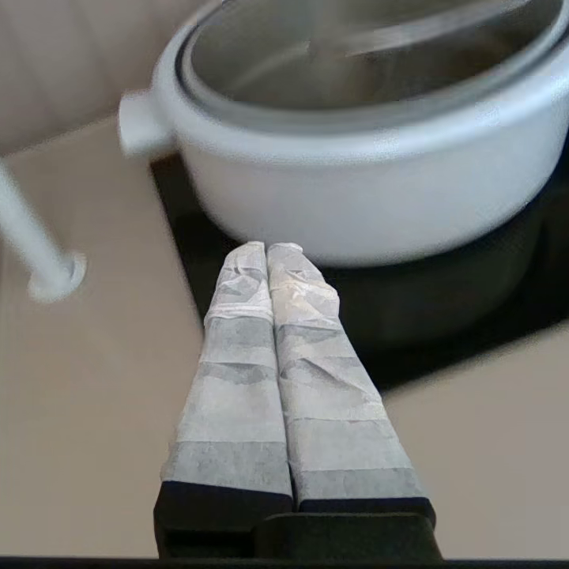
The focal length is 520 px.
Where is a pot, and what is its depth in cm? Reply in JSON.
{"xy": [382, 190], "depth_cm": 33.1}
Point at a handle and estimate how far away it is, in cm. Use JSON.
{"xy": [143, 129], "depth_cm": 42.7}
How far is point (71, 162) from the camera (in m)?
0.60
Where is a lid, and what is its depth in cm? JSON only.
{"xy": [276, 84], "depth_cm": 52.5}
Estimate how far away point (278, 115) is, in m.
0.34
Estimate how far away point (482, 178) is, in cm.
33.4
